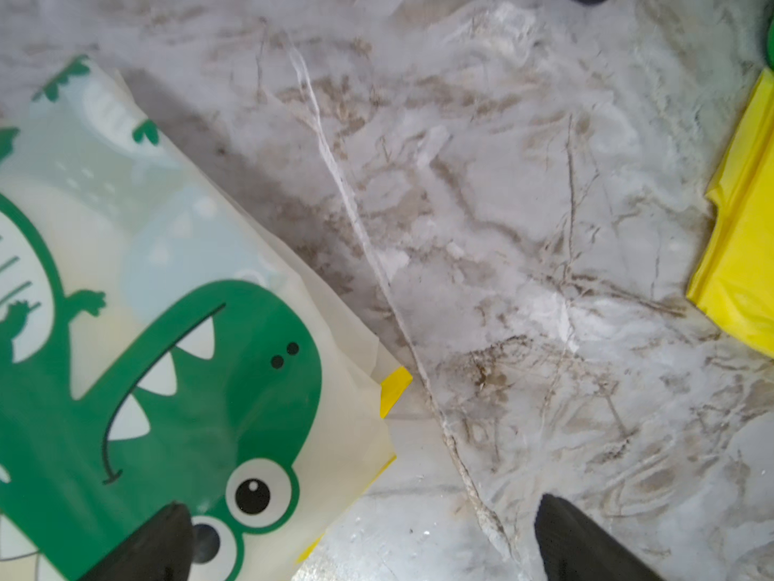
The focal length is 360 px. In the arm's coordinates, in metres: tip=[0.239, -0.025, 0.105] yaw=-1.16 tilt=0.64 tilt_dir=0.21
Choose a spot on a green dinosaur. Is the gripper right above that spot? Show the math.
Green dinosaur: pixel (51, 410)
Spot straight below the gripper: (339, 445)
Gap right in the image ≈ -0.108 m
Gap up in the image ≈ 0.022 m
Image right, in the arm's axes = (cos(yaw), sin(yaw)) = (cos(-1.16), sin(-1.16)) = (0.399, -0.917)
Image up, in the arm's axes = (-sin(yaw), cos(yaw)) = (0.917, 0.399)
Move = gap right × image right + gap up × image up = -0.108 × (0.399, -0.917) + 0.022 × (0.917, 0.399) = (-0.023, 0.108) m
New position = tip + move = (0.239, -0.025) + (-0.023, 0.108) = (0.216, 0.083) m
Length of the move = √((-0.023)² + 0.108²) = 0.110 m
Lined up (within 0.02 m)? 0.110 ≥ 0.02, so no
